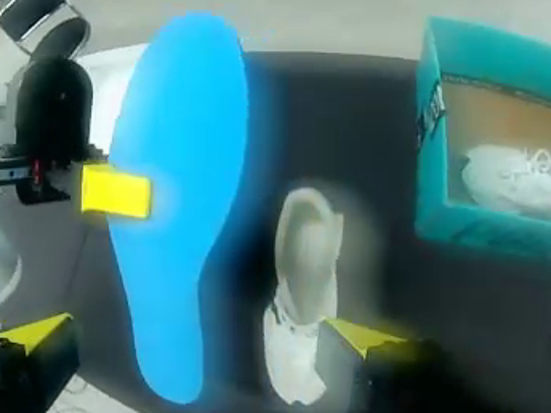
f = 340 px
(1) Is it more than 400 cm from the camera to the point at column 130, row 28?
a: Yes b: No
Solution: b
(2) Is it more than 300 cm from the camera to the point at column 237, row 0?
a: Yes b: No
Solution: b
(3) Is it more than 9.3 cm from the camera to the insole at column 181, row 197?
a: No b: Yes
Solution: b
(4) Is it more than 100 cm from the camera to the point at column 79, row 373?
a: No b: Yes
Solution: a
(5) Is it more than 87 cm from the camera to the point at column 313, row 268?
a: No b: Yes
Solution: a
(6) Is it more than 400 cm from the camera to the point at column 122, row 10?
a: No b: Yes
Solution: a
